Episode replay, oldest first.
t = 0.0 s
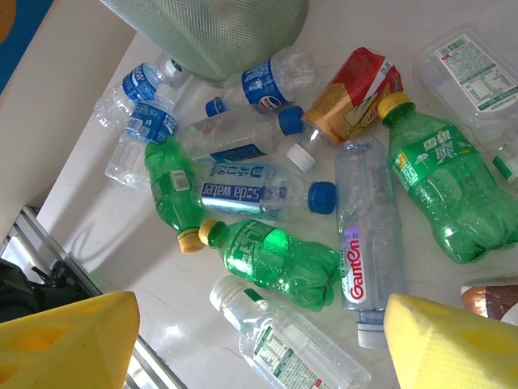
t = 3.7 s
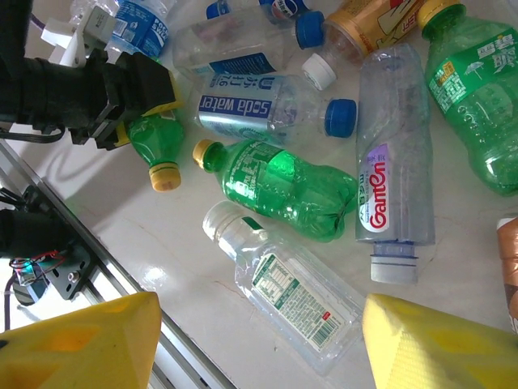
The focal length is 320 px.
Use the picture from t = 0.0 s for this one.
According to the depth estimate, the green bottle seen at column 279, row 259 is 29.3 centimetres from the camera.
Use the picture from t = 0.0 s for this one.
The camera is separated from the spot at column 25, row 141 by 62.5 centimetres.
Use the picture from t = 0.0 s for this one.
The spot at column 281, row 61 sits 35.7 centimetres from the camera.
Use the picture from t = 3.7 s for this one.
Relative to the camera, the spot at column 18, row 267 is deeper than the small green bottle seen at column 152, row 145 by 8.4 centimetres.
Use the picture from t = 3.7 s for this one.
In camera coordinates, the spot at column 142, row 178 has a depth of 39.9 centimetres.
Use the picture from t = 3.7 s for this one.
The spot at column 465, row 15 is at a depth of 23.7 centimetres.
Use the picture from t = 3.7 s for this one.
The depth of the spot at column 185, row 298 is 33.7 centimetres.
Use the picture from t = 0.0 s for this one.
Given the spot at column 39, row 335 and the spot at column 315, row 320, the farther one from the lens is the spot at column 315, row 320.
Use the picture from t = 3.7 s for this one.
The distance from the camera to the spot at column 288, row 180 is 25.6 centimetres.
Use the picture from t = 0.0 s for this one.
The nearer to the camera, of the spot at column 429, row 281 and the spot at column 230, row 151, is the spot at column 429, row 281.
